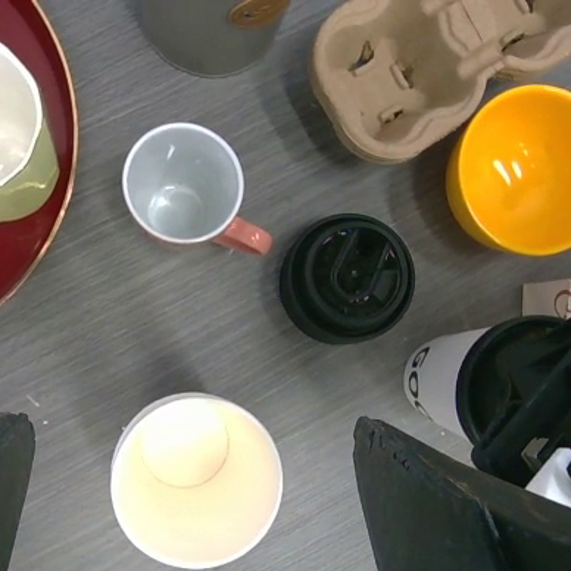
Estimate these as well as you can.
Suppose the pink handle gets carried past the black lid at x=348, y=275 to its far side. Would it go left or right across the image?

Right.

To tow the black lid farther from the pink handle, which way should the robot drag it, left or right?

Right.

